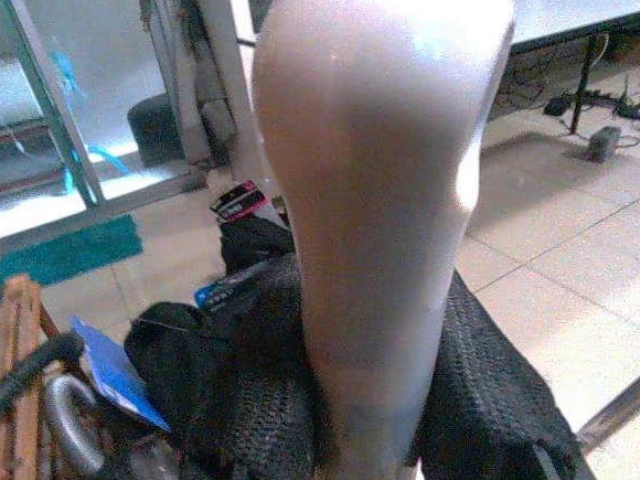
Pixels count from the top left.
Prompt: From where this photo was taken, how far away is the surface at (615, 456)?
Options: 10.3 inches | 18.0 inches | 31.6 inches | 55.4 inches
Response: 31.6 inches

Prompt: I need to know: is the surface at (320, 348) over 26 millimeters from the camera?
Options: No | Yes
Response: Yes

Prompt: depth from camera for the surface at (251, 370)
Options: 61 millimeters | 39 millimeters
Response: 61 millimeters

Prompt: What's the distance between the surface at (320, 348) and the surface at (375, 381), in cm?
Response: 0.8 centimeters

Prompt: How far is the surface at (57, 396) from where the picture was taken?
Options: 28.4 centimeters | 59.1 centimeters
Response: 59.1 centimeters

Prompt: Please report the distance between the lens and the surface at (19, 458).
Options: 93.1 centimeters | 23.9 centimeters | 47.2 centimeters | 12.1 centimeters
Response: 47.2 centimeters

